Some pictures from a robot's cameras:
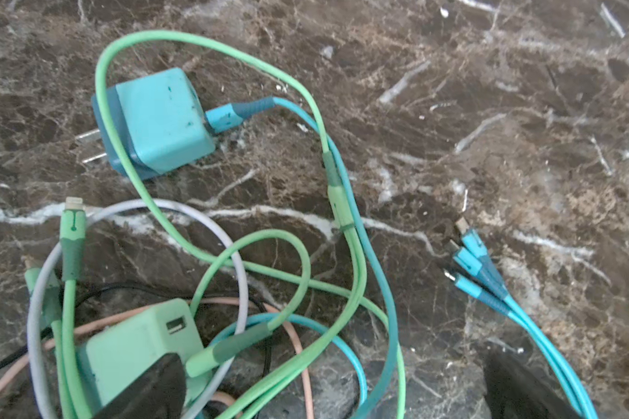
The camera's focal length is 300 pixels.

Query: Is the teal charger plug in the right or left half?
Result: left
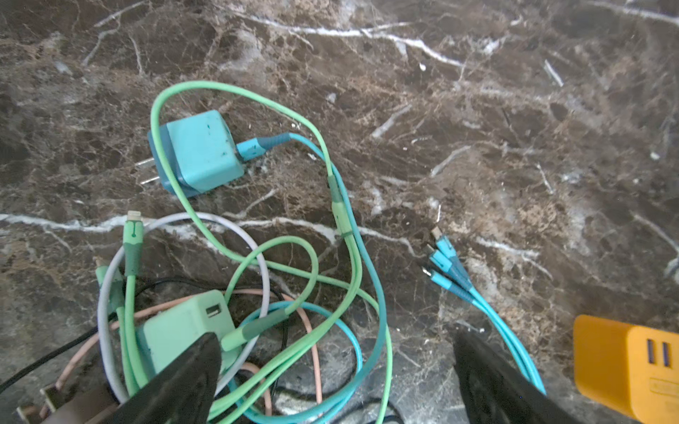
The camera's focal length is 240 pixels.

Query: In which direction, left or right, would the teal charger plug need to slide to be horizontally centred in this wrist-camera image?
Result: right
